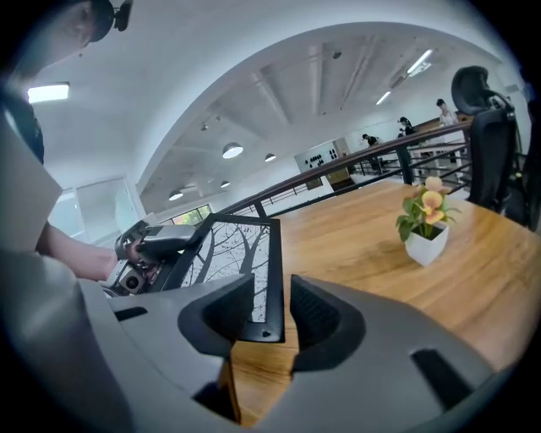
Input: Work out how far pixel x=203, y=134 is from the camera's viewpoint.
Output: Around 116.3 in
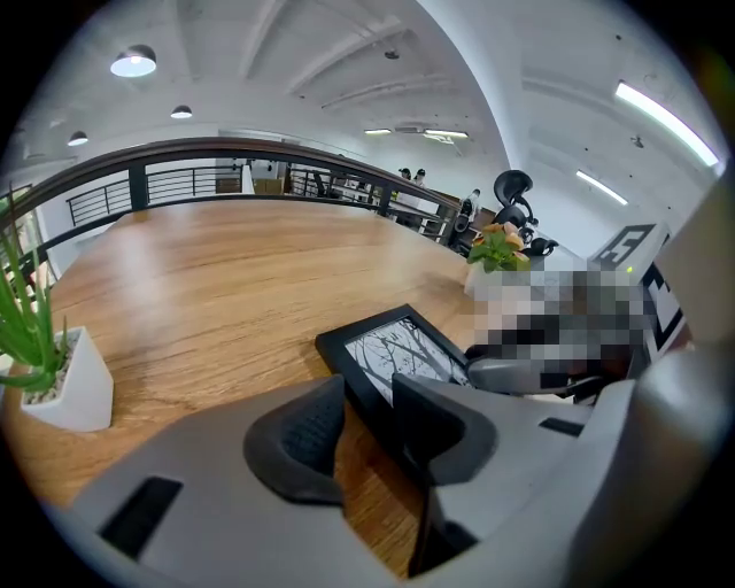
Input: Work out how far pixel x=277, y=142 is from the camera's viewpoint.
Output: Around 20.0 in
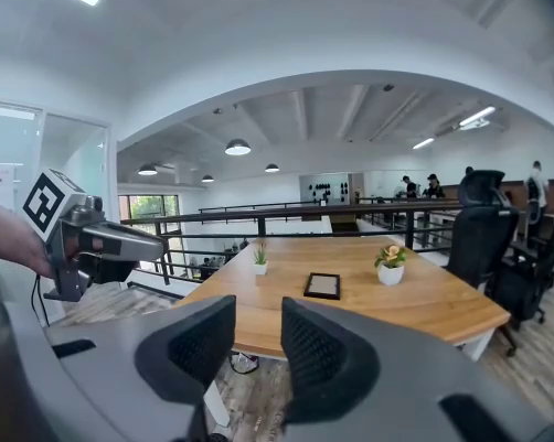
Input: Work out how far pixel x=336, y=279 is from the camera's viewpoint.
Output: Around 23.0 in
